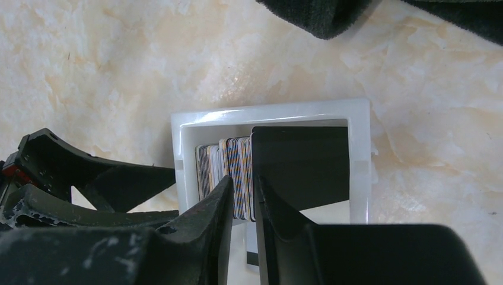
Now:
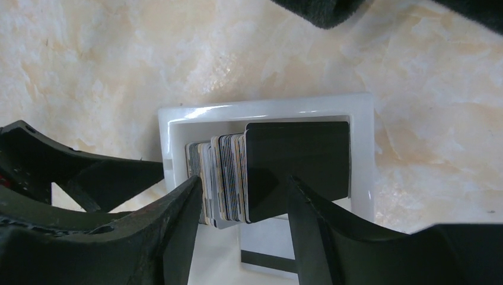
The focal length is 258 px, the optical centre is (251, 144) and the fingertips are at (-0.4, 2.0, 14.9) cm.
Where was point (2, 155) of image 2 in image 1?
[29, 159]
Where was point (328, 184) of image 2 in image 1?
[330, 184]
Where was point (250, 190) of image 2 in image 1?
[254, 190]
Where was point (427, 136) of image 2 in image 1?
[427, 140]
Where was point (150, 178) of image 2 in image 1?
[162, 183]
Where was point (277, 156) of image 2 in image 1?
[280, 157]
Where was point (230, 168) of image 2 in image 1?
[237, 169]
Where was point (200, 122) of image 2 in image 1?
[209, 126]
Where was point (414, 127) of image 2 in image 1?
[414, 131]
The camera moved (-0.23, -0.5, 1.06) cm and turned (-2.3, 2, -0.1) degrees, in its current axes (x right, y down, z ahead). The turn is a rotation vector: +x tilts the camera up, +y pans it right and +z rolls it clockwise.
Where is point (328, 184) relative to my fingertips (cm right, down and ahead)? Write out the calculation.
In image 1: (330, 184)
Lens distortion: small
Without the rotation = (330, 184) rotated by (2.3, -2, 0.1) degrees = (320, 173)
Shift in y = 173 - 184 = -11 px
Pixels from centre = 173 - 144 = 29 px
Depth = (focal length * move down - pixels from centre * move ahead) / shift = (258 * (-0.5) - 29 * 1.06) / (-11) = (-129 - 30.74) / (-11) = -159.74 / (-11) = 14.5 cm
Right of the camera = (x - centre x) * depth / focal length = (328 - 251) * 14.5 / 258 = 4.3 cm
Down from the camera = (y - centre y) * depth / focal length = (184 - 144) * 14.5 / 258 = 2.2 cm
From the fingertips = (right, down, depth) - fingertips = (4.3, 2.2, 14.5) - (-0.4, 2.0, 14.9) = (4.7, 0.2, -0.4) cm
Between the fingers? maybe
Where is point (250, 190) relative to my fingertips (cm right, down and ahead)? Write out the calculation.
In image 1: (254, 190)
Lens distortion: small
Without the rotation = (254, 190) rotated by (2.3, -2, 0.1) degrees = (245, 179)
Shift in y = 179 - 190 = -11 px
Pixels from centre = 179 - 144 = 35 px
Depth = (focal length * move down - pixels from centre * move ahead) / shift = (258 * (-0.5) - 35 * 1.06) / (-11) = (-129 - 37.1) / (-11) = -166.1 / (-11) = 15.1 cm
Right of the camera = (x - centre x) * depth / focal length = (250 - 251) * 15.1 / 258 = -0.1 cm
Down from the camera = (y - centre y) * depth / focal length = (190 - 144) * 15.1 / 258 = 2.7 cm
From the fingertips = (right, down, depth) - fingertips = (-0.1, 2.7, 15.1) - (-0.4, 2.0, 14.9) = (0.3, 0.7, 0.2) cm
Between the fingers? yes
